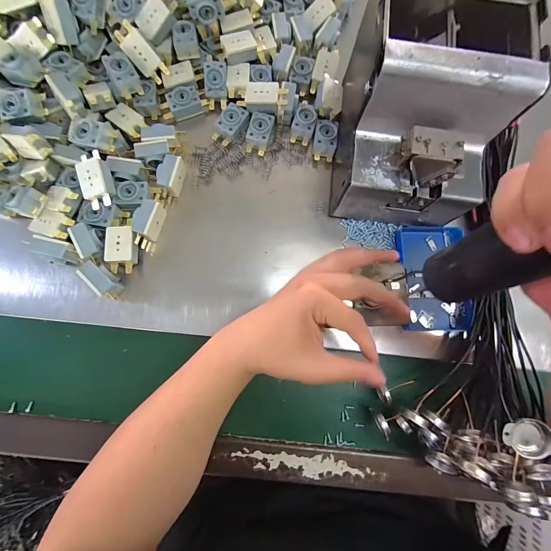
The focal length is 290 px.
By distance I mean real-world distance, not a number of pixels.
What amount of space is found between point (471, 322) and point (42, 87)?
0.534 metres

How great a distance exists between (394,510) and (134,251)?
37.8 cm

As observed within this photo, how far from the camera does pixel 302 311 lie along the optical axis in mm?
220

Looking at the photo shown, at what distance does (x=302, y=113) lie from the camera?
1.106 feet

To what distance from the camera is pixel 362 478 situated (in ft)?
0.989

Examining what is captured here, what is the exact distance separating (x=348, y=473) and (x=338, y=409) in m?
0.064

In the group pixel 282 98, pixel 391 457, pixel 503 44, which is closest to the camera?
pixel 503 44

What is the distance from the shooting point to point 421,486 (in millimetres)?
295

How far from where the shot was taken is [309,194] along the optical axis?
0.342 m

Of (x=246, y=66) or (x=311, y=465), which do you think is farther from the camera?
(x=246, y=66)

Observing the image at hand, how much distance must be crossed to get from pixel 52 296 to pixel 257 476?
291 millimetres

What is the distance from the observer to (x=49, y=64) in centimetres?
30.8

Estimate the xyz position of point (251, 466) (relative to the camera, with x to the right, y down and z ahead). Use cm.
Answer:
(-2.5, 20.0, 30.0)

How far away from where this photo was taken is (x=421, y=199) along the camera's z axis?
0.268 metres

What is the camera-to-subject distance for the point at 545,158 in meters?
0.108

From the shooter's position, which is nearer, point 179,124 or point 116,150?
point 116,150

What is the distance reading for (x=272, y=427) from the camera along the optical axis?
31.3cm

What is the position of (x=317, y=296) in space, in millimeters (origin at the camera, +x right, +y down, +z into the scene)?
(33, 16, 222)

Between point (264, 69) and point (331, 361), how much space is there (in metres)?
0.345

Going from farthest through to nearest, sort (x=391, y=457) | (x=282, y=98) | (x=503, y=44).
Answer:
(x=282, y=98), (x=391, y=457), (x=503, y=44)

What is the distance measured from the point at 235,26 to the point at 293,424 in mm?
469

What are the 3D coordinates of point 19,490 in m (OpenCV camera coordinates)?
(-0.601, 0.504, 0.673)

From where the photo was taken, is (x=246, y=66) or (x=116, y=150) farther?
(x=246, y=66)
